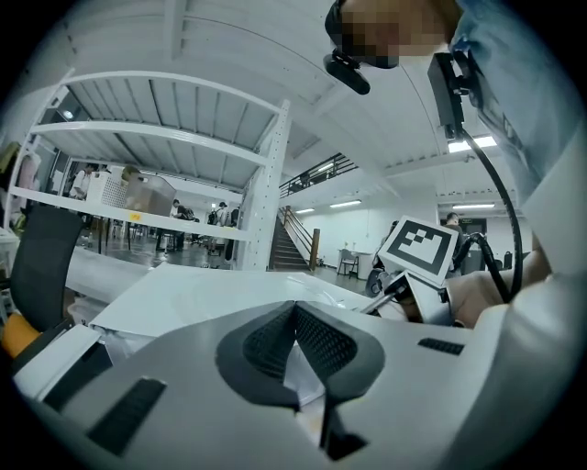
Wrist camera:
The depth at point column 263, row 160 is 0.69 m.
Of point column 287, row 260 and point column 370, row 149, the one sitting further away is point column 287, row 260.
When point column 303, row 295 and point column 332, row 166 are compared by distance to the camera, the closer is point column 303, row 295.
Point column 305, row 262 sits 4.12 m from the camera.
The distance between the lens and point column 282, row 236 is 4.33 m.
